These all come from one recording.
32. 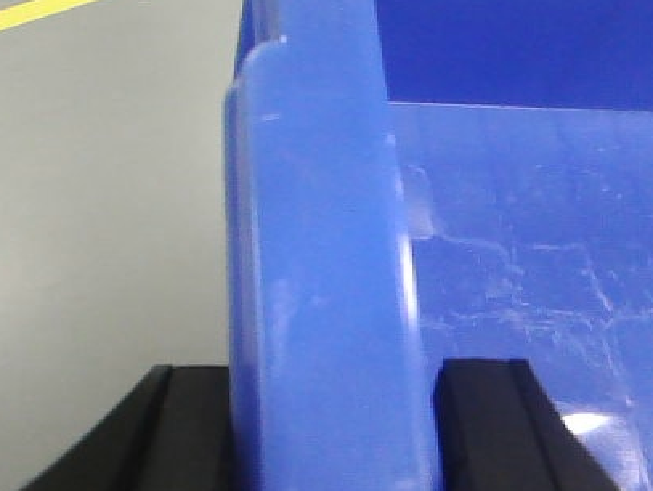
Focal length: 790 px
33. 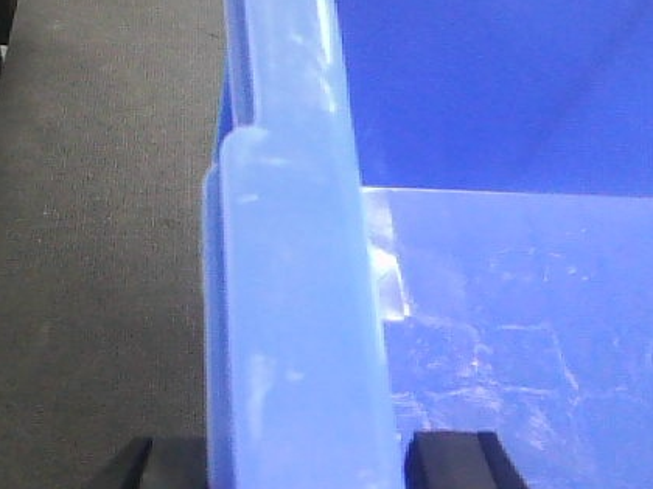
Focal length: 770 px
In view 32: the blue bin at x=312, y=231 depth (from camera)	93 mm
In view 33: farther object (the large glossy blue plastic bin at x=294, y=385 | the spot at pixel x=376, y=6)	The spot at pixel x=376, y=6
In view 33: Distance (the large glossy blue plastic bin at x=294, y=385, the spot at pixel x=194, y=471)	18 mm
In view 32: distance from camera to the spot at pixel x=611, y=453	286 mm
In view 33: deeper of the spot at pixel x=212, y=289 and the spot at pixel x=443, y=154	The spot at pixel x=443, y=154
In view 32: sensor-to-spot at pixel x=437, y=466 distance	85 mm
